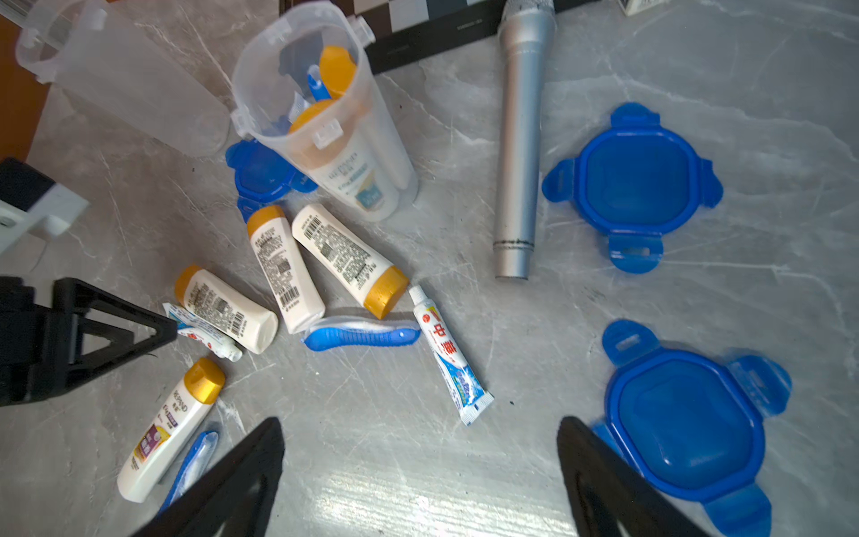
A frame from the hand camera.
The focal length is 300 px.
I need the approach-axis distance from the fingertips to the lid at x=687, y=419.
Around 7.3 cm.
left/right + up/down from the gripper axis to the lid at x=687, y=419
17.6 cm right, 8.7 cm down.
